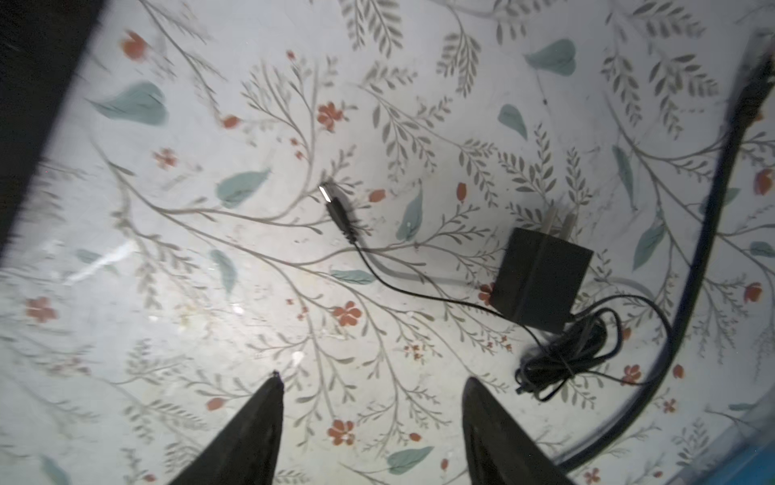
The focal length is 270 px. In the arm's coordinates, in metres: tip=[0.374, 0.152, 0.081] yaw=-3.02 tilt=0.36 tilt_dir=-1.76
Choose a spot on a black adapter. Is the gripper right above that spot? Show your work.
Black adapter: pixel (545, 265)
Where the gripper would land: (356, 310)
Error right in the image ~ 0.101 m
Error up in the image ~ 0.028 m
Image right, in the arm's axes = (cos(yaw), sin(yaw)) = (cos(-3.02), sin(-3.02)) = (-0.993, -0.121)
Image up, in the arm's axes = (-sin(yaw), cos(yaw)) = (0.121, -0.993)
Move = error right * image right + error up * image up = 0.101 * (-0.993, -0.121) + 0.028 * (0.121, -0.993) = (-0.097, -0.040) m
Target = tip + move = (0.374, 0.152) + (-0.097, -0.040) = (0.277, 0.112) m
Length of the move = sqrt((-0.097)**2 + (-0.040)**2) = 0.105 m
Lined up (within 0.02 m)? 0.105 >= 0.02, so no
